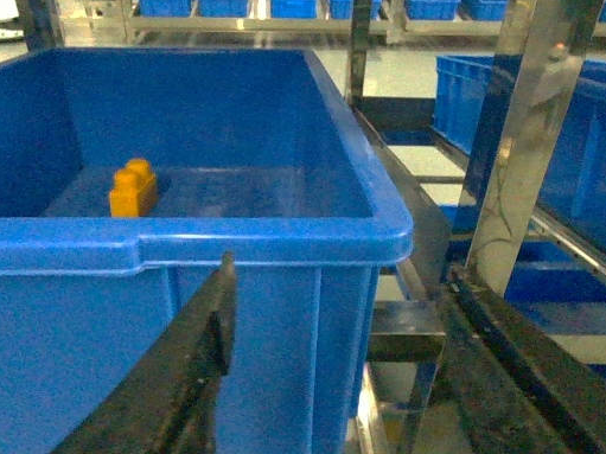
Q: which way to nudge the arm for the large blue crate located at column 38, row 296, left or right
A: left
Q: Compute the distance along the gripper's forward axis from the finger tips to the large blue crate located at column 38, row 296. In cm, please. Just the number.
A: 7.5
